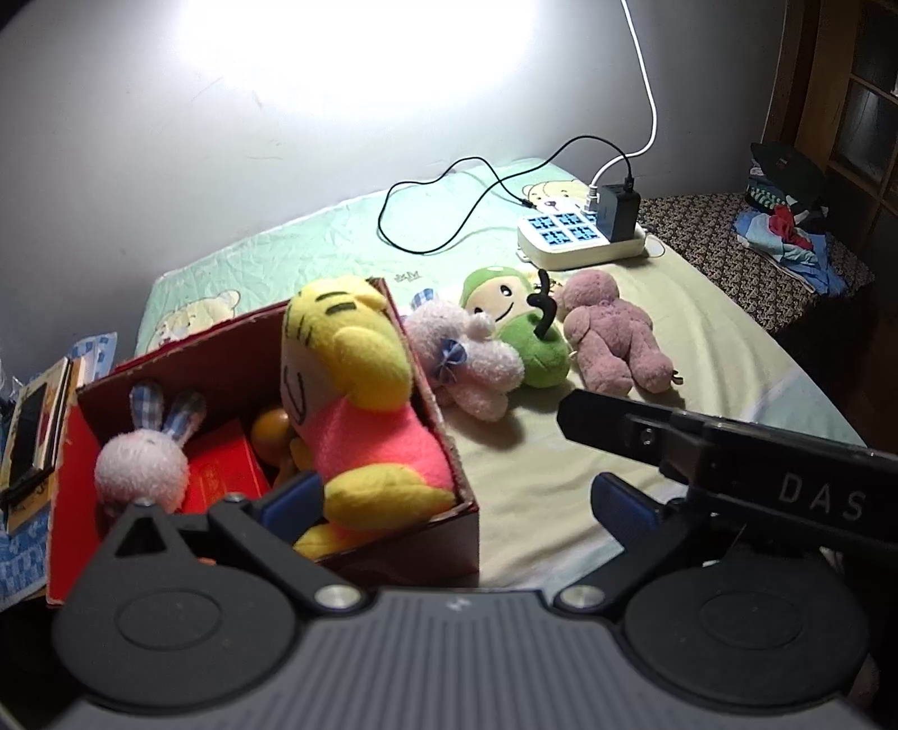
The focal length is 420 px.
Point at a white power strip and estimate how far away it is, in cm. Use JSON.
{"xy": [556, 239], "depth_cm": 49.3}
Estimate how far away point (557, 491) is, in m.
0.321
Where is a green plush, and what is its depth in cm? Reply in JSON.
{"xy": [500, 292], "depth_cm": 37.2}
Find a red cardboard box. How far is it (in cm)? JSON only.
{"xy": [232, 361], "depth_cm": 29.0}
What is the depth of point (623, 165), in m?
0.841
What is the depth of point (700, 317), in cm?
44.2
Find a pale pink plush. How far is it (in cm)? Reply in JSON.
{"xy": [609, 333], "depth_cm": 38.0}
